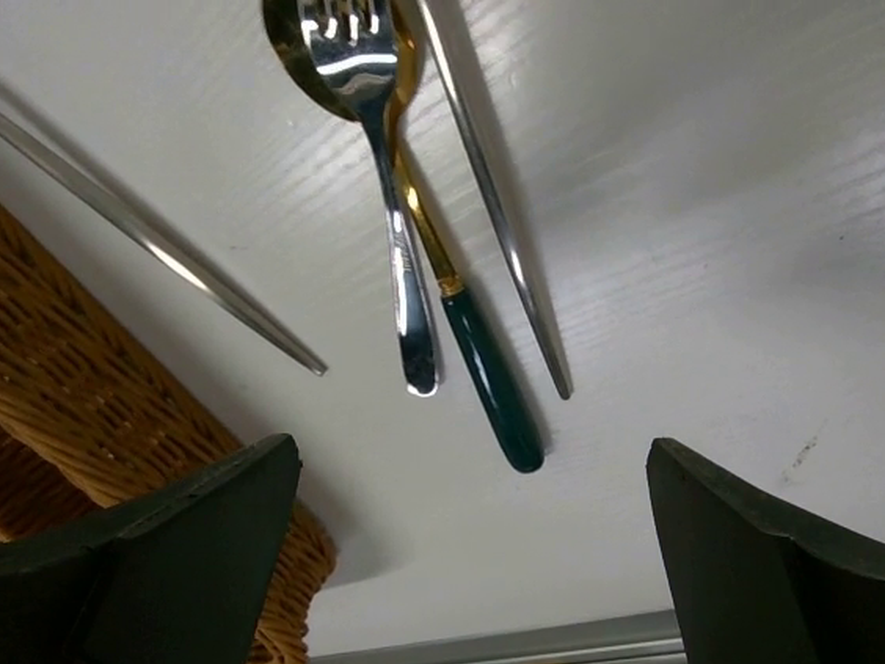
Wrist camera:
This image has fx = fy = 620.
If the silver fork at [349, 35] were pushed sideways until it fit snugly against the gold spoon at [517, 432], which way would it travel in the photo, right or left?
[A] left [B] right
B
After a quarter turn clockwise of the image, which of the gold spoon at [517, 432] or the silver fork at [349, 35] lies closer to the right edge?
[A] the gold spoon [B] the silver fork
B
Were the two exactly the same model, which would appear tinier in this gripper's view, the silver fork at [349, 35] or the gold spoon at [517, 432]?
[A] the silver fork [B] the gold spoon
B
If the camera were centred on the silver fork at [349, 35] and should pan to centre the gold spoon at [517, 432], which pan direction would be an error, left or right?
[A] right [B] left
B
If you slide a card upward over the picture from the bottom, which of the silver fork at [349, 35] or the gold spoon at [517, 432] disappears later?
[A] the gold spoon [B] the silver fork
B
